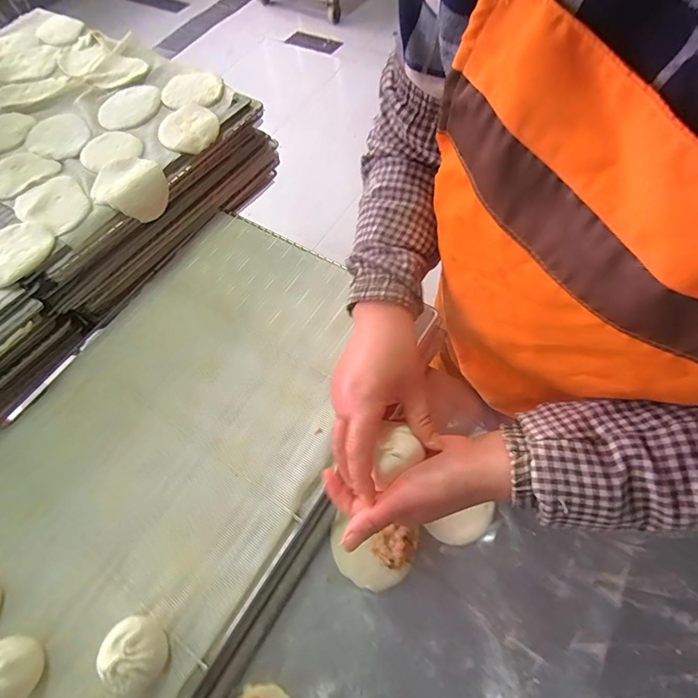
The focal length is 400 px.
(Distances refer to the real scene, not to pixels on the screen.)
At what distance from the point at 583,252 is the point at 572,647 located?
1.285ft

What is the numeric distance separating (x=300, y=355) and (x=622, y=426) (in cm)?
34.1

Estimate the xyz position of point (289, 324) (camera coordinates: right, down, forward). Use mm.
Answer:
(-79, -33, 524)

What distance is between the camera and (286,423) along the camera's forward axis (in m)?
0.463

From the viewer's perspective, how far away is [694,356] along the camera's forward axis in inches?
7.28

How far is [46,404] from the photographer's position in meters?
0.495

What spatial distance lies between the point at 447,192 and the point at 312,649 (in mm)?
435

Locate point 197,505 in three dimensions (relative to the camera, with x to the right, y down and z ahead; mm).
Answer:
(-163, 169, 429)

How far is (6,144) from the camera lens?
0.583 meters

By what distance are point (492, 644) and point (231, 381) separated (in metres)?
0.396

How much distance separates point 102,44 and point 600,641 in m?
1.095

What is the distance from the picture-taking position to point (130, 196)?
1.690ft

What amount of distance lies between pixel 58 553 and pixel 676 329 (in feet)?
1.849

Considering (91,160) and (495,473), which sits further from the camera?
(91,160)

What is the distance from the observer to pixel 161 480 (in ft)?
1.465

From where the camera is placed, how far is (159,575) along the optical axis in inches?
15.79

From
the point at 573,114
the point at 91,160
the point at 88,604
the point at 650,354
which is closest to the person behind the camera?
the point at 573,114

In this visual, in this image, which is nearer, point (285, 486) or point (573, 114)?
point (573, 114)

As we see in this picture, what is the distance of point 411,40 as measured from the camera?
0.867 ft

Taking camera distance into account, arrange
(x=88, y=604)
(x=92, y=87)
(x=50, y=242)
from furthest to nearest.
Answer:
(x=92, y=87), (x=50, y=242), (x=88, y=604)

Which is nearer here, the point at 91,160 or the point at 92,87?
the point at 91,160

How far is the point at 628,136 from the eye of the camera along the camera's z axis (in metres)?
0.164

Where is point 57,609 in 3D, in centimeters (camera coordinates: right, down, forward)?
(-28.9, 25.8, 39.4)
